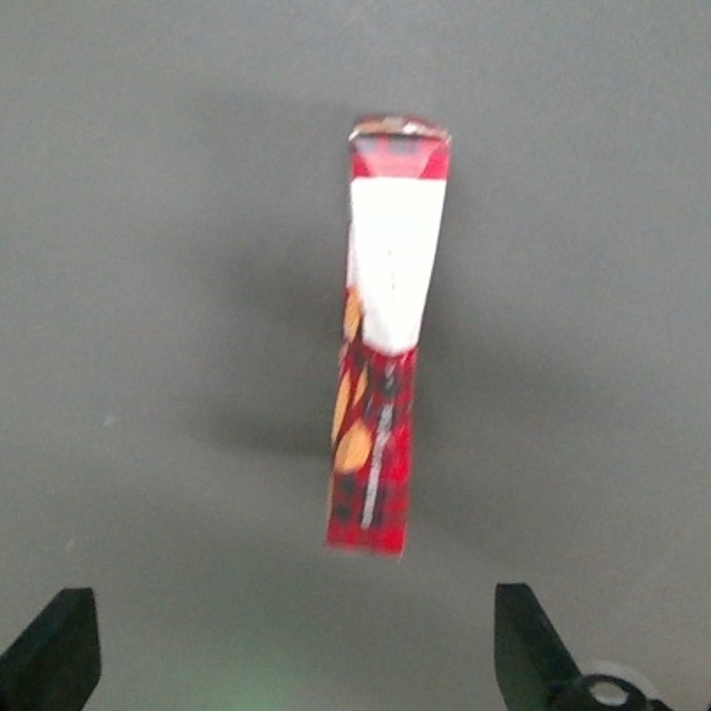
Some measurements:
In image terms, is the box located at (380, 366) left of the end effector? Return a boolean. false
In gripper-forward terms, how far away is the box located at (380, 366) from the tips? 165 mm
